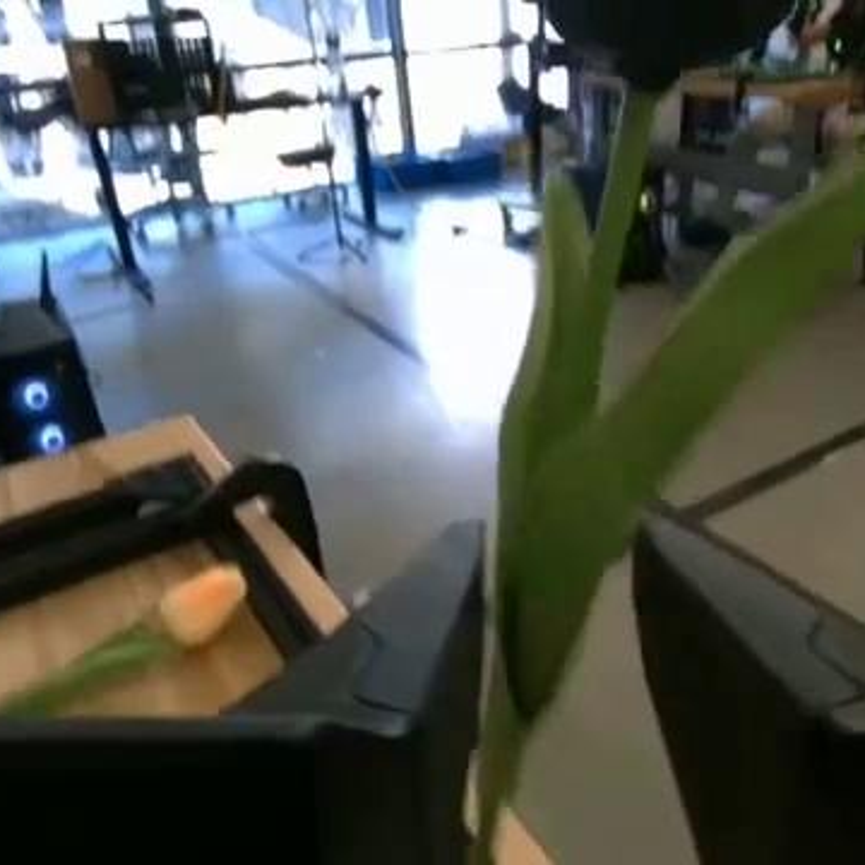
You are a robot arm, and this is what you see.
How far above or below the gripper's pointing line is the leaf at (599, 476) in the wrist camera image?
0.6 inches up
